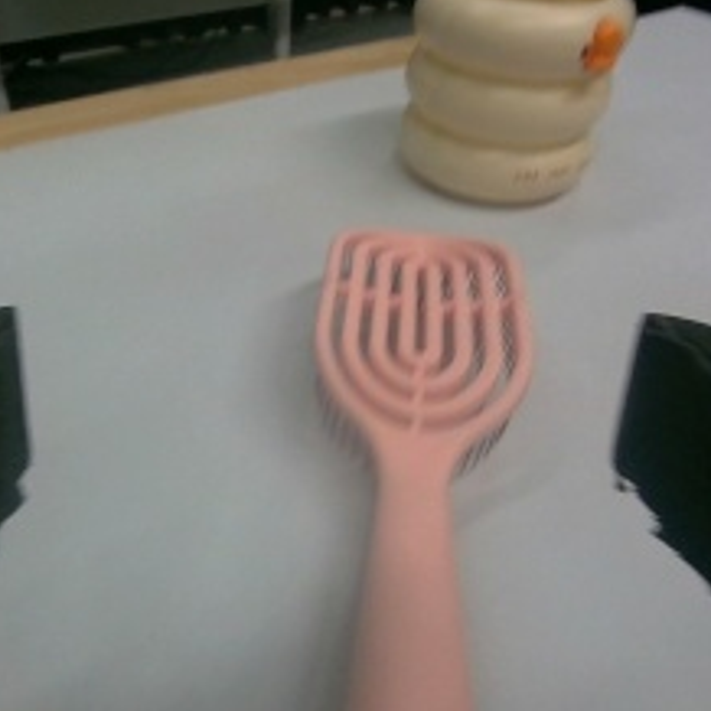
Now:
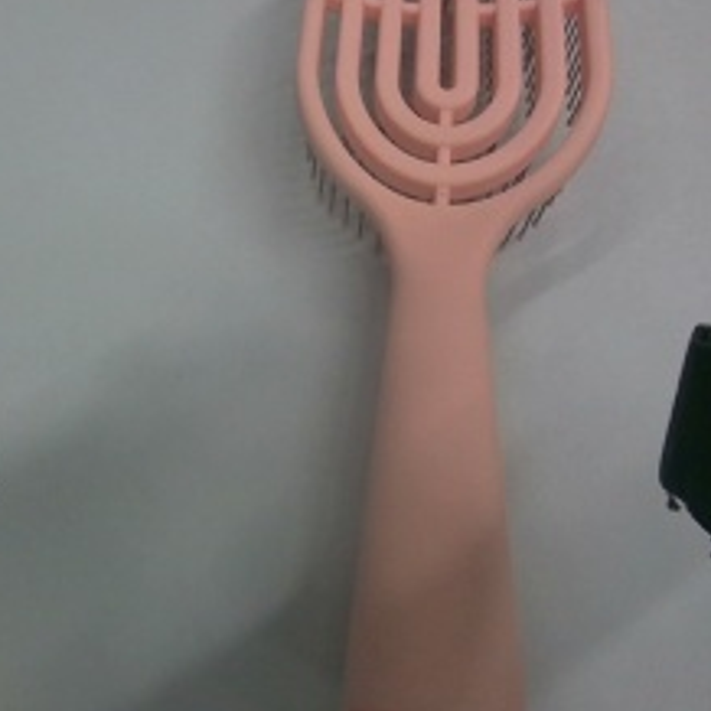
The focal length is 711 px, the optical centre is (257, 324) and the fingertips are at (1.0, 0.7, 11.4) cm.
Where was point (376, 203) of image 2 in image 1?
[368, 423]
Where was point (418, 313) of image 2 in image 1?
[398, 502]
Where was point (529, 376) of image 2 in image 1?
[483, 572]
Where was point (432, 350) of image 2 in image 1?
[408, 528]
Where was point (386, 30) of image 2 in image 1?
[377, 314]
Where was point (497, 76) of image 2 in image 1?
[455, 349]
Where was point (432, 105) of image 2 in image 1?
[409, 364]
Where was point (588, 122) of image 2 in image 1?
[519, 380]
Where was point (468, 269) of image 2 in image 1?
[435, 475]
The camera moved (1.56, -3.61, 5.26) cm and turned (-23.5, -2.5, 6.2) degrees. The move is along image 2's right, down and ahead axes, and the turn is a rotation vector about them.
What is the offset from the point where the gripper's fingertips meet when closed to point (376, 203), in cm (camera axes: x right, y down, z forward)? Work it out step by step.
Match in image 1: (368, 423)
Lens distortion: small
Without the rotation = (368, 423) rotated by (23.5, 2.5, -6.2) degrees = (399, 111)
Parallax in y = 111 - 203 = -92 px
Pixels from centre = 111 - 324 = -213 px
Depth = (focal length * move down - pixels from centre * move ahead) / parallax = (711 * (-3.61) - (-213) * 5.26) / (-92) = (-2566.71 - (-1120.38)) / (-92) = -1446.33 / (-92) = 15.7 cm
Right of the camera = (x - centre x) * depth / focal length = (376 - 257) * 15.7 / 711 = 2.6 cm
Down from the camera = (y - centre y) * depth / focal length = (203 - 324) * 15.7 / 711 = -2.7 cm
Offset = (right, down, depth) - fingertips = (2.6, -2.7, 15.7) - (1.0, 0.7, 11.4) = (1.6, -3.4, 4.3) cm
Between the fingers? no
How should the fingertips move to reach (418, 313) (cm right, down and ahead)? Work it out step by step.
Match in image 1: (398, 502)
Lens distortion: small
Without the rotation = (398, 502) rotated by (23.5, 2.5, -6.2) degrees = (431, 188)
Parallax in y = 188 - 313 = -125 px
Pixels from centre = 188 - 324 = -136 px
Depth = (focal length * move down - pixels from centre * move ahead) / parallax = (711 * (-3.61) - (-136) * 5.26) / (-125) = (-2566.71 - (-715.36)) / (-125) = -1851.35 / (-125) = 14.8 cm
Right of the camera = (x - centre x) * depth / focal length = (418 - 257) * 14.8 / 711 = 3.4 cm
Down from the camera = (y - centre y) * depth / focal length = (313 - 324) * 14.8 / 711 = -0.2 cm
Offset = (right, down, depth) - fingertips = (3.4, -0.2, 14.8) - (1.0, 0.7, 11.4) = (2.4, -0.9, 3.4) cm
Between the fingers? no
